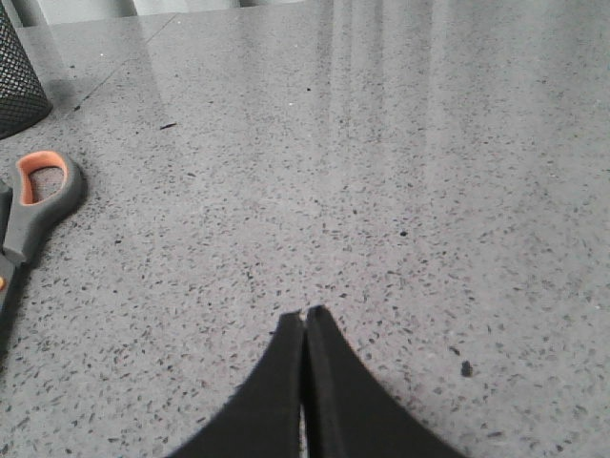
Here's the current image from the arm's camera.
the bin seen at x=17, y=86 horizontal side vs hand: Left.
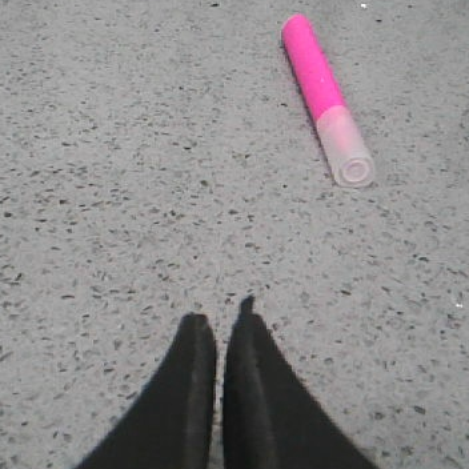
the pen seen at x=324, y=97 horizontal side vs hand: Right.
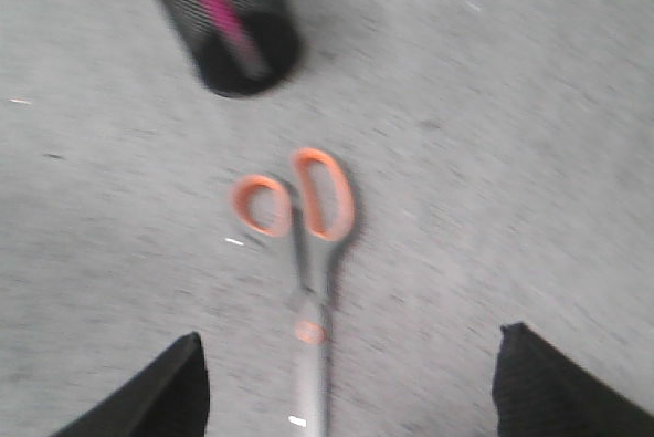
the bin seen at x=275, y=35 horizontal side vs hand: Left.
